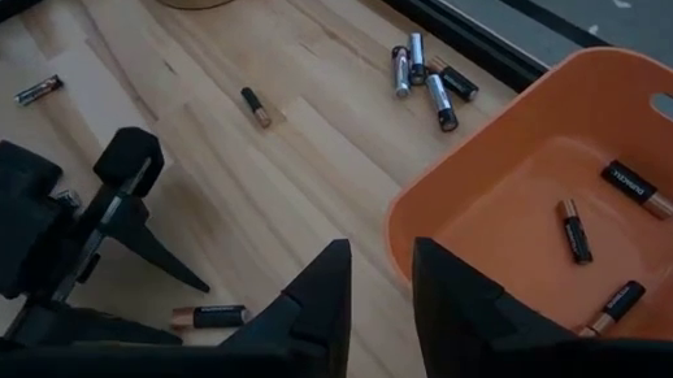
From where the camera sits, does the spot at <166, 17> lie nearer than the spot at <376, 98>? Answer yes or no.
no

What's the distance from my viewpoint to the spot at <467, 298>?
7.1 cm

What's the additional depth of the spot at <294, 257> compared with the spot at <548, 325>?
23.8 cm

